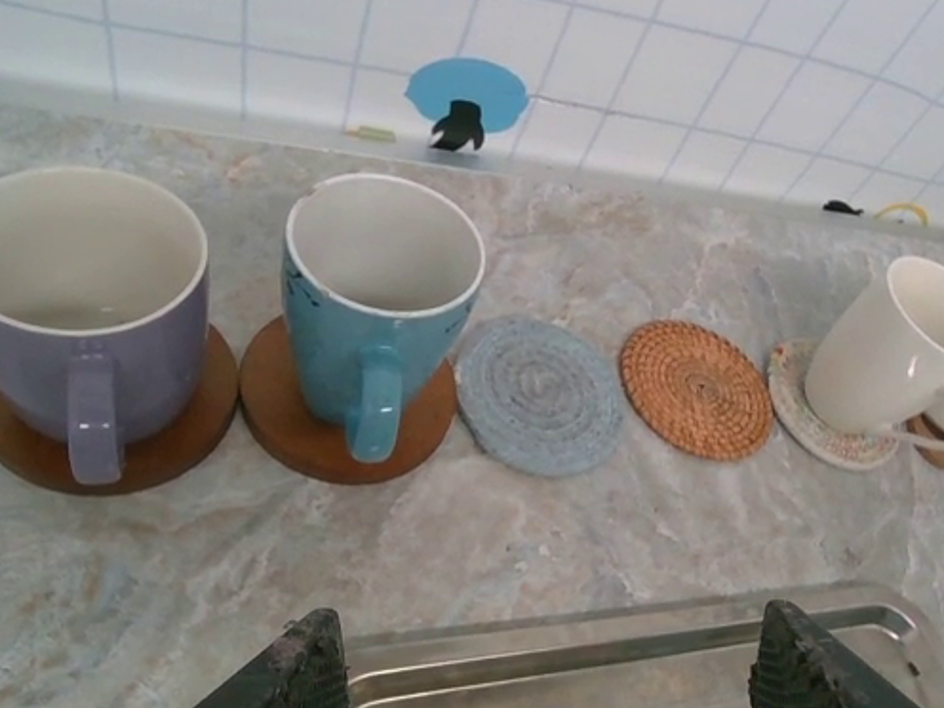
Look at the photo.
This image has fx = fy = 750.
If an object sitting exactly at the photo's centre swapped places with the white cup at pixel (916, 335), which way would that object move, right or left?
right
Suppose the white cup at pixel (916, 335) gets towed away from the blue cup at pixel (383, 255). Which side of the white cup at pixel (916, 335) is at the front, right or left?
right
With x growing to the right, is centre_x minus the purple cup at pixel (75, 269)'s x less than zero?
no
